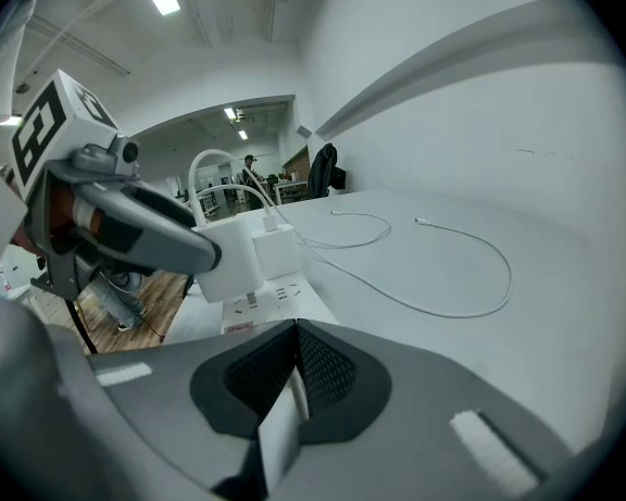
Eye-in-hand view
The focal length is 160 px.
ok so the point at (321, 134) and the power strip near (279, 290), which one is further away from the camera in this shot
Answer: the point at (321, 134)
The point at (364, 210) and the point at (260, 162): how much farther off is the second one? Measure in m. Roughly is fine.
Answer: around 4.1 m
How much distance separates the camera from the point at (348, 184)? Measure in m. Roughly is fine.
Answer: around 2.0 m
